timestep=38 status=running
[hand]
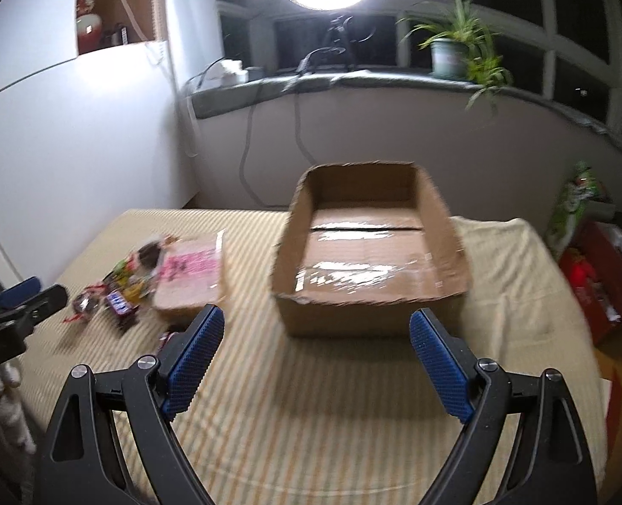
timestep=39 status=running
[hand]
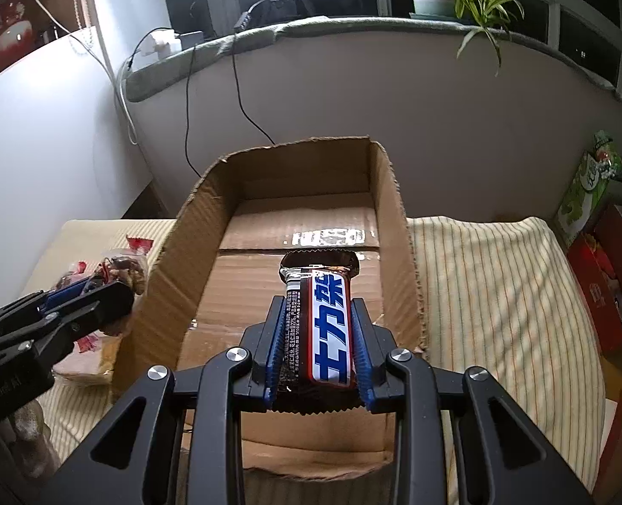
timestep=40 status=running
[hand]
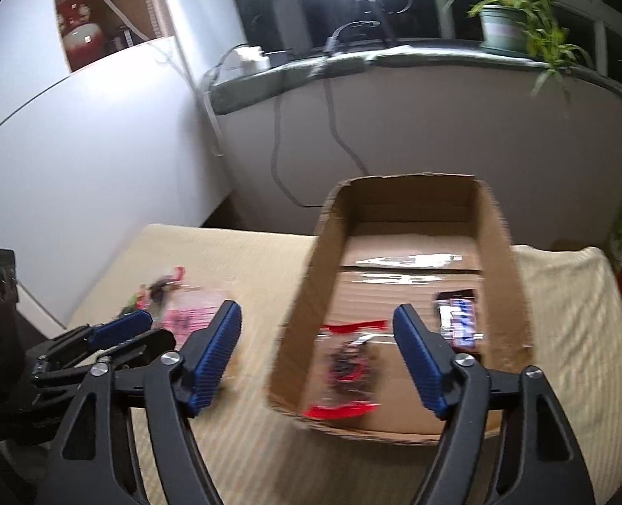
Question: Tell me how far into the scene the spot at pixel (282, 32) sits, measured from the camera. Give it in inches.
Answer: 36.3 inches.

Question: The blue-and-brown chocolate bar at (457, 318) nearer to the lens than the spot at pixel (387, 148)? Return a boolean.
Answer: True

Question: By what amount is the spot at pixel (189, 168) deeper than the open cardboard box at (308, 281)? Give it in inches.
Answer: 15.8 inches.

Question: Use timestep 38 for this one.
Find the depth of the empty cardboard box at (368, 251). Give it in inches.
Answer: 12.8 inches.

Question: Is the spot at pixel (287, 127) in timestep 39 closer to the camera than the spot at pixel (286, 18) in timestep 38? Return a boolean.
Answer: True

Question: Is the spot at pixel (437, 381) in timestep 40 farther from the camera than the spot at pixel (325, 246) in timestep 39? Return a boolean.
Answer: False

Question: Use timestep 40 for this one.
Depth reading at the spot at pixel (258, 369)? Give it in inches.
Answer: 9.2 inches.

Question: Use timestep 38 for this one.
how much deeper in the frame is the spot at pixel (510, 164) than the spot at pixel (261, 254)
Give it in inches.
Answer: 7.2 inches.

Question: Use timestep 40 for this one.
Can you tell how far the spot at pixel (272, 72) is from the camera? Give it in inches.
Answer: 18.9 inches.

